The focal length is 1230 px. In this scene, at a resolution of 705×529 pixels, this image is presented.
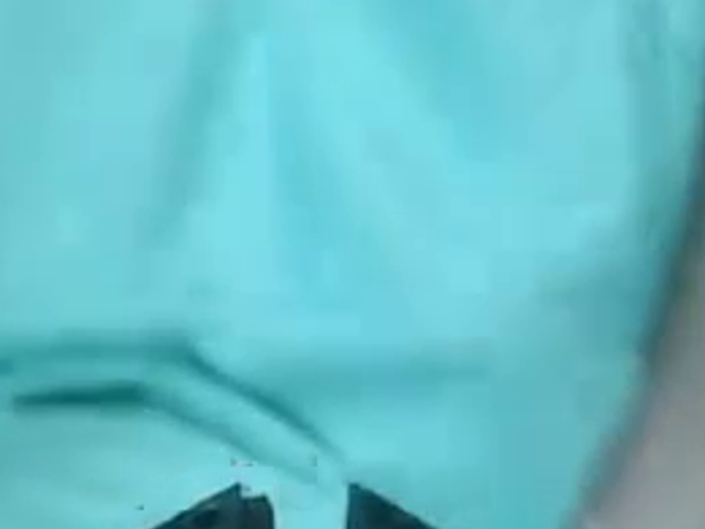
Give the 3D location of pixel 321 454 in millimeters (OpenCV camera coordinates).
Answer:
(-5, 32, 208)

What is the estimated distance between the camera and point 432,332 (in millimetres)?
206

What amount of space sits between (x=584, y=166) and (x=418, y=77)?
3.1cm

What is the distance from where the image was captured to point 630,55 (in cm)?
20.1

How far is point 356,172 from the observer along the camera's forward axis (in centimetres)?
20.3

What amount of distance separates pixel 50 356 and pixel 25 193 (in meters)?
0.027

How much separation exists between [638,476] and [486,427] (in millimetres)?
28

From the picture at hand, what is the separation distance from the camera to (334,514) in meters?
0.209

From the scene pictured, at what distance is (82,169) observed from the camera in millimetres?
203

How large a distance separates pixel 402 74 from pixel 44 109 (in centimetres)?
5.8

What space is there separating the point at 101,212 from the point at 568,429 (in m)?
0.086

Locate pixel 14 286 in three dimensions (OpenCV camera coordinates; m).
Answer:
(-0.056, 0.004, 0.205)

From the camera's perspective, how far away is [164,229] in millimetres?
203

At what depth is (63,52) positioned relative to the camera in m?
0.201

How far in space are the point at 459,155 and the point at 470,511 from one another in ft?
0.199

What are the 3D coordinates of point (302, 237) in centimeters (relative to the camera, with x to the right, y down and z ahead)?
(-0.8, -0.4, 20.4)

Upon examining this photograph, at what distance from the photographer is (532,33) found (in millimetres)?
201

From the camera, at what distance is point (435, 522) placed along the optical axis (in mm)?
210
